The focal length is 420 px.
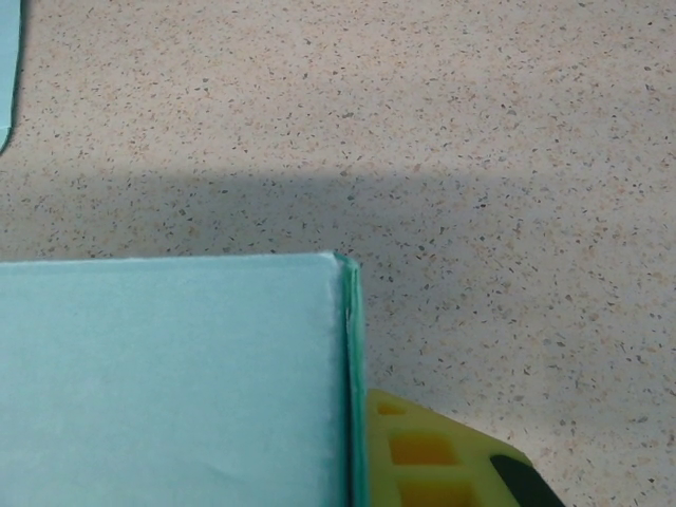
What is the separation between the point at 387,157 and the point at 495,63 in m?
0.102

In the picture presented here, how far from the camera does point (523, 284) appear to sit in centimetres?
21.2

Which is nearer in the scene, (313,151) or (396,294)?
(396,294)

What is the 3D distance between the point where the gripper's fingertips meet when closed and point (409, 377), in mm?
115

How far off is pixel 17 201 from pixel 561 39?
374mm

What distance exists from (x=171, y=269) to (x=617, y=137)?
0.875 feet

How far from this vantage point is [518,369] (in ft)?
0.647

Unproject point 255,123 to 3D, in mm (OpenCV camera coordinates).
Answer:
(-56, -89, 271)

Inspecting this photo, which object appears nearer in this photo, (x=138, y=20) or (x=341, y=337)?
(x=341, y=337)

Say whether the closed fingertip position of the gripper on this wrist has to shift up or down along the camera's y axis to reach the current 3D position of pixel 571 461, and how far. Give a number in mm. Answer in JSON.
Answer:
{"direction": "down", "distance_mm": 55}

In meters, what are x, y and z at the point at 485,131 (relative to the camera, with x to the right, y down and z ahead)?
(0.089, -0.077, 0.250)

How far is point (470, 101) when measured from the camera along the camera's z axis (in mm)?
260

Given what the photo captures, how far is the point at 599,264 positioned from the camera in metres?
0.212

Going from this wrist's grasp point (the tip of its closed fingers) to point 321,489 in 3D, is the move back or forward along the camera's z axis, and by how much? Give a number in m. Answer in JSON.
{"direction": "back", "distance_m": 0.038}

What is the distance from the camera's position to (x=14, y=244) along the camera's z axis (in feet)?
0.835

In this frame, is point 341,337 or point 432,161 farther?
point 432,161

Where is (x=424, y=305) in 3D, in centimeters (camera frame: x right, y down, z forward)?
(4.4, 2.5, 21.4)

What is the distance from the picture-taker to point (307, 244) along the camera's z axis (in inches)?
9.20

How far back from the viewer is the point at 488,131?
0.250m

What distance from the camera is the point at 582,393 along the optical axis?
0.624ft

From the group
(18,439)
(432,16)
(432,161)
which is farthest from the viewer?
(432,16)

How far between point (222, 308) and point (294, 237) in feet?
0.573

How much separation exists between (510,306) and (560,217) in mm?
60

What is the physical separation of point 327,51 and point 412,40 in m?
0.059

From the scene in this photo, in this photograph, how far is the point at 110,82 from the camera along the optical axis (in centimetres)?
30.0

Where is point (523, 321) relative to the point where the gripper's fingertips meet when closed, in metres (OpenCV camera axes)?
(0.090, -0.003, 0.112)

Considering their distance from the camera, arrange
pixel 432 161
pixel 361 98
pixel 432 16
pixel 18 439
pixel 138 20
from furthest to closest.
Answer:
pixel 138 20 > pixel 432 16 > pixel 361 98 > pixel 432 161 > pixel 18 439
